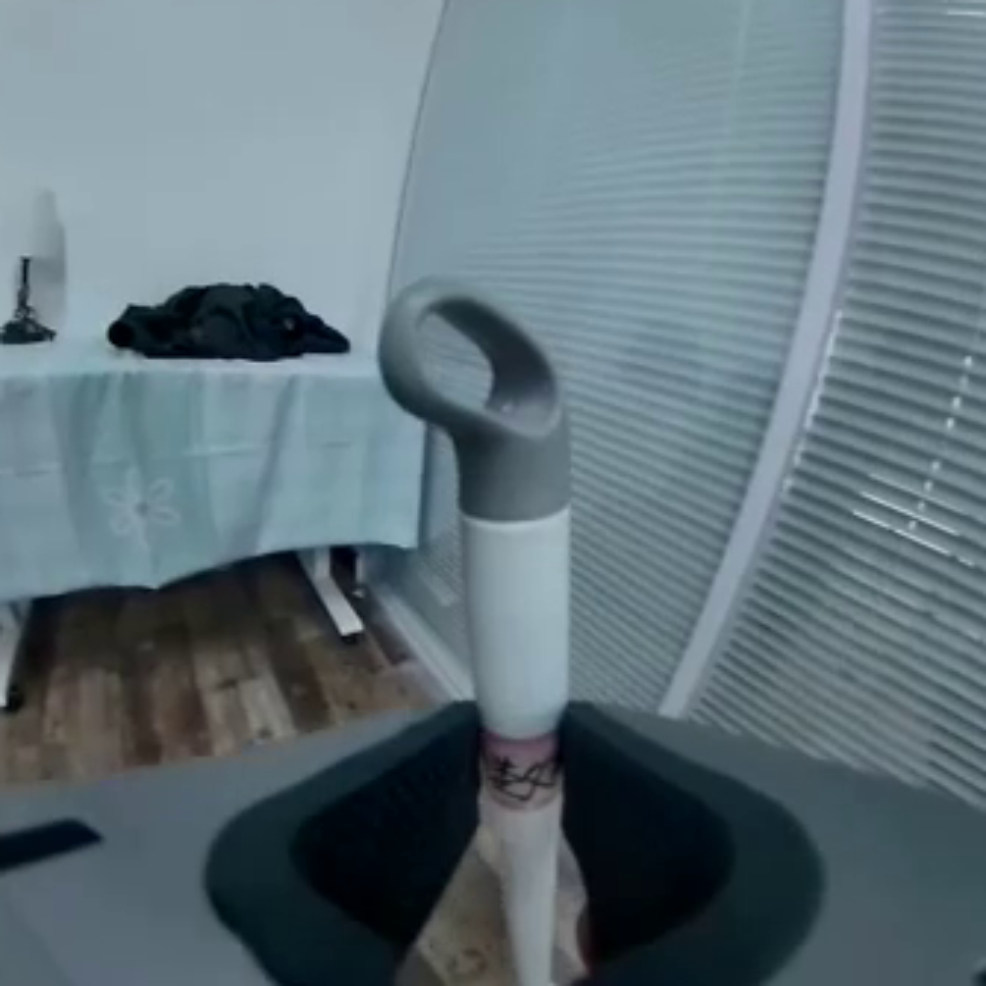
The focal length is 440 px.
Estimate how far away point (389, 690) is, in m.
1.055
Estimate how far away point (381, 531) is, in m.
1.066
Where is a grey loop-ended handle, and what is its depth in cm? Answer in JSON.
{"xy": [513, 440], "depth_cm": 8.2}
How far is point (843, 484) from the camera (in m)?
0.425
